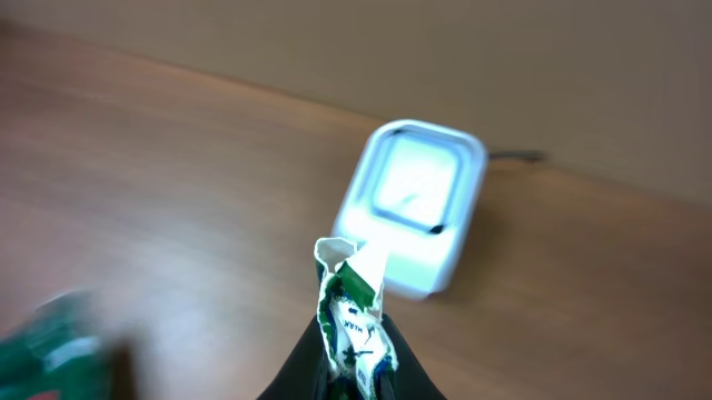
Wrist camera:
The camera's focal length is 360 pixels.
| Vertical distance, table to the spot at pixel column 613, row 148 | 45 mm |
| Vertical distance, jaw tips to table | 211 mm |
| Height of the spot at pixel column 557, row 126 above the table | 55 mm |
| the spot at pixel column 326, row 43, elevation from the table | 91 mm |
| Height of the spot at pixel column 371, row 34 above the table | 111 mm |
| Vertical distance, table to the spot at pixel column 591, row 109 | 83 mm |
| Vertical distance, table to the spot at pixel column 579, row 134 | 51 mm |
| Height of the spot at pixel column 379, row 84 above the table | 53 mm |
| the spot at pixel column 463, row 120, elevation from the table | 32 mm |
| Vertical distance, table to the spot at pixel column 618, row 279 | 0 mm |
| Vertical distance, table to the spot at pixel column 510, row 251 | 0 mm |
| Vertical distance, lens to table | 308 mm |
